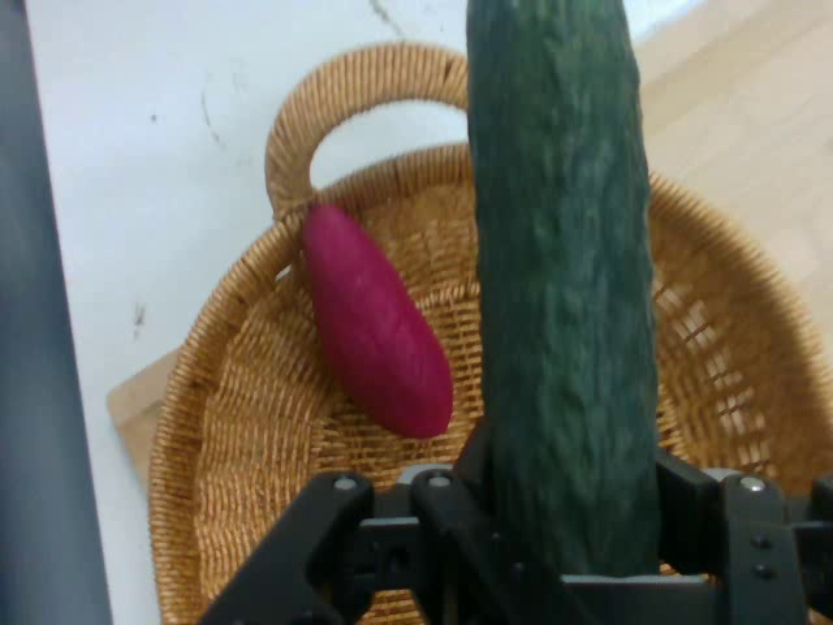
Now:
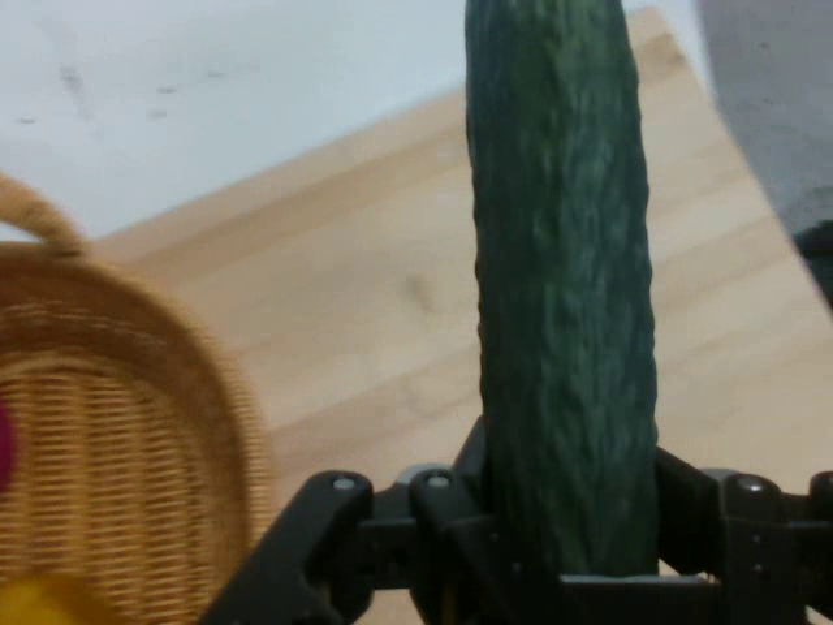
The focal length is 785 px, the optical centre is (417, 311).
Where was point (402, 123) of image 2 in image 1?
out of view
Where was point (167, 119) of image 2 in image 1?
hidden
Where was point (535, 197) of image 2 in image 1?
moved
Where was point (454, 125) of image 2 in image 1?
out of view
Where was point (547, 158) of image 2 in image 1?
moved
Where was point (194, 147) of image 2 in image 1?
hidden
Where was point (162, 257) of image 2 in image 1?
hidden
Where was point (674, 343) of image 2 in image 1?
out of view
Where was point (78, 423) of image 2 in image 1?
hidden
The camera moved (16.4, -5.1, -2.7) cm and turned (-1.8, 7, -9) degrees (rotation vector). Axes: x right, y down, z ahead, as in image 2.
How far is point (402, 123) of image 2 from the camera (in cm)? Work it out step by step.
Match in image 1: out of view, so can't triangulate
Estimated depth: about 44.4 cm
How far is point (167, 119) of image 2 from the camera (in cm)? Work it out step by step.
Match in image 1: hidden, so can't triangulate
Estimated depth: about 45.1 cm
